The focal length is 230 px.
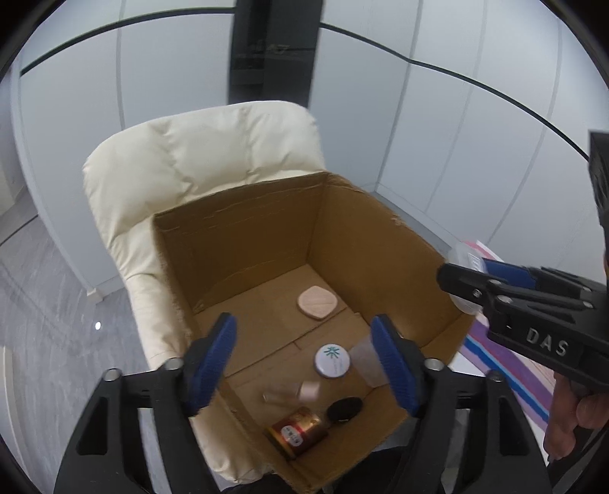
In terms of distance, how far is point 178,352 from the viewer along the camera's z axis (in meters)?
0.23

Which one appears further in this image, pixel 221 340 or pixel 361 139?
pixel 361 139

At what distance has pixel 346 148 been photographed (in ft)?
3.92

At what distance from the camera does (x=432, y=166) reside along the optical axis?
3.984ft

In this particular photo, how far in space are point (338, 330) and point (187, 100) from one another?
80.6cm

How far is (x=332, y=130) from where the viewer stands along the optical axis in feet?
3.44

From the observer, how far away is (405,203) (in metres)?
1.50

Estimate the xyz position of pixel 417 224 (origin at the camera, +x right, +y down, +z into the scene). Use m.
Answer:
(0.778, -0.215, 1.436)

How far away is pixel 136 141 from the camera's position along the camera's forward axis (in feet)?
0.95

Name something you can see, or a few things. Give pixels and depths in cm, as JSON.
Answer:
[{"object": "cream chair", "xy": [213, 152], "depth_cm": 39.8}, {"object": "white lid", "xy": [332, 361], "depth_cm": 33.7}, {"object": "blurred bottle", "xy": [293, 391], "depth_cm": 31.3}, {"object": "can", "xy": [299, 431], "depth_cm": 22.8}]

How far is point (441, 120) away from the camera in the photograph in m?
1.02

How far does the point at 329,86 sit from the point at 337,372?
1085 millimetres

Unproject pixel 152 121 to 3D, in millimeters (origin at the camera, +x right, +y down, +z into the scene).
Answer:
(-275, -249, 309)

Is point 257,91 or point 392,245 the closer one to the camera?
point 392,245

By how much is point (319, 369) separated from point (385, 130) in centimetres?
146.8

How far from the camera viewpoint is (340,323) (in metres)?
0.41

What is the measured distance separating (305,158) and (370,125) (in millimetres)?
963

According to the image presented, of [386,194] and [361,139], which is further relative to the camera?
[386,194]
